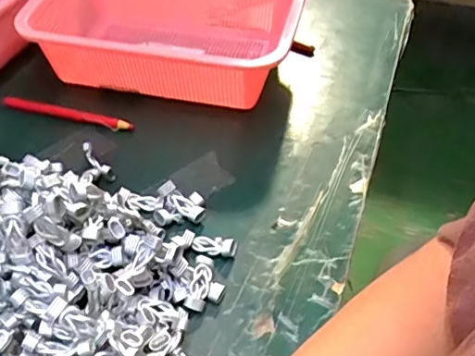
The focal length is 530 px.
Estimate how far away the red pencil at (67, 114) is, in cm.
52.3
